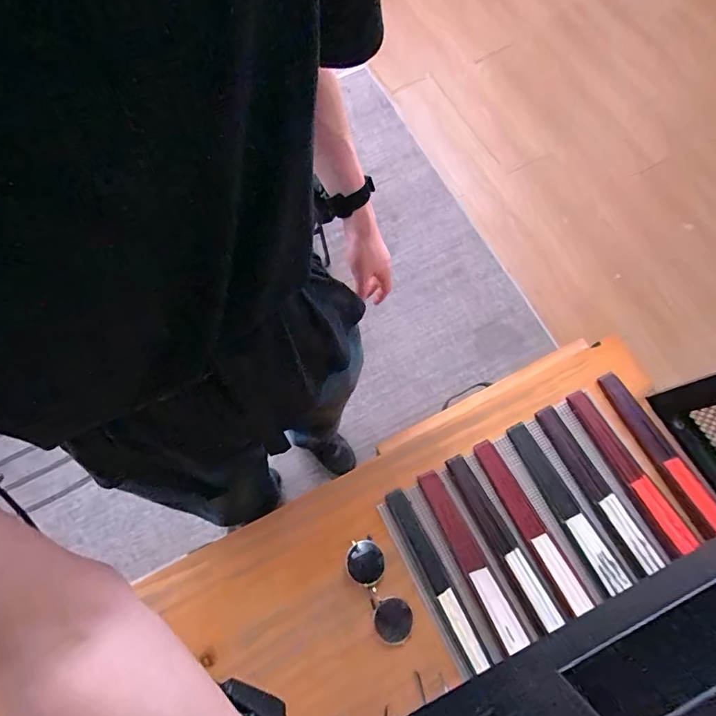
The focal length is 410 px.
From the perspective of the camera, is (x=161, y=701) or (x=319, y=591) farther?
(x=319, y=591)

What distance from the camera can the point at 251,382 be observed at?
1.424 feet

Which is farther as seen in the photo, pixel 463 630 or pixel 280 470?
pixel 280 470

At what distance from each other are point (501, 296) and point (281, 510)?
128.4 centimetres

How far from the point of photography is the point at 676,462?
0.546 meters

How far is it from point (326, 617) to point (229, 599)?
13.1cm

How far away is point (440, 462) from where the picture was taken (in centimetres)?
56.4

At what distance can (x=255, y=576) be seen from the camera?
556mm

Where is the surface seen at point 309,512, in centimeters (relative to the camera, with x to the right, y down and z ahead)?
(-7.0, 22.0, 58.3)

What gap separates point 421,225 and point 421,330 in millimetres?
451

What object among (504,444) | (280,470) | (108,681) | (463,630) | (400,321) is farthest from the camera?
(400,321)

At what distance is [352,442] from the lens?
1.377m

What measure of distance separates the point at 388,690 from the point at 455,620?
11.1cm

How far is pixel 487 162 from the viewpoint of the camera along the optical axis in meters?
1.881

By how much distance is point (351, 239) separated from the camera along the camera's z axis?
0.624 meters

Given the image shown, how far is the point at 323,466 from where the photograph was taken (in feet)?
4.354

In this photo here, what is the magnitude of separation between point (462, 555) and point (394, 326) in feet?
3.536

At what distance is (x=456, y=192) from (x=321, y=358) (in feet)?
5.473

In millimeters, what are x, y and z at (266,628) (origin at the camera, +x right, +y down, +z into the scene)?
(-119, 351, 528)

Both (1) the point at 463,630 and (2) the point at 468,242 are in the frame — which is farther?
(2) the point at 468,242

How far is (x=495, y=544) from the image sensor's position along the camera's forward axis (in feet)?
1.743

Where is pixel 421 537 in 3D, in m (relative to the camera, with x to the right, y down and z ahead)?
(0.084, 0.235, 0.541)

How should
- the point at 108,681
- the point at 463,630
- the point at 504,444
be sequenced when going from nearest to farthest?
the point at 108,681 → the point at 463,630 → the point at 504,444
